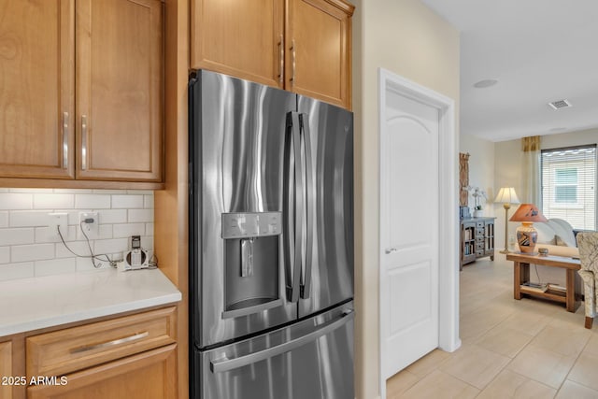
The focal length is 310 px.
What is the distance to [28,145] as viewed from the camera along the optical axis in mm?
1186

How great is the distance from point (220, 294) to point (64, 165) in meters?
0.83

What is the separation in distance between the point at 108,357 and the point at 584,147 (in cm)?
845

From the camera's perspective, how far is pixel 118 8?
1.37 metres

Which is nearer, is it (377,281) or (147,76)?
(147,76)

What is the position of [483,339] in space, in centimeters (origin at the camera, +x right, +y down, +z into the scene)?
(167, 127, 278)

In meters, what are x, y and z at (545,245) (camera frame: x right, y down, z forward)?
(3.51, 0.65, 4.38)

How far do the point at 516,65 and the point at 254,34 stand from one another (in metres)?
3.15

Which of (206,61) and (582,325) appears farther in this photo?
(582,325)

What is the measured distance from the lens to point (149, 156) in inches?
56.7

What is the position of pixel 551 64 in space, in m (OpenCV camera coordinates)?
(2.66, -1.41, 3.22)

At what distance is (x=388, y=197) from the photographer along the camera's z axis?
7.04 ft

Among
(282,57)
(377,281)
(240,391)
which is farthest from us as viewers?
(377,281)

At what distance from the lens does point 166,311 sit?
1.20m

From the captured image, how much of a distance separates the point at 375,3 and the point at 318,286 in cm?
173

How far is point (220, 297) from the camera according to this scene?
1231 millimetres

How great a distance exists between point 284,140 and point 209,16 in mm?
613

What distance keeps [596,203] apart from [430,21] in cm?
631

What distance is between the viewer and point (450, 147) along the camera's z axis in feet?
8.33

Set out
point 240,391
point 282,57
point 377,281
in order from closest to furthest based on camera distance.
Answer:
point 240,391, point 282,57, point 377,281

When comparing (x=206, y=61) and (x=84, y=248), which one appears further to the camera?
(x=84, y=248)

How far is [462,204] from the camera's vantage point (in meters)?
6.15

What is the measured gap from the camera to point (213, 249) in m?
1.22
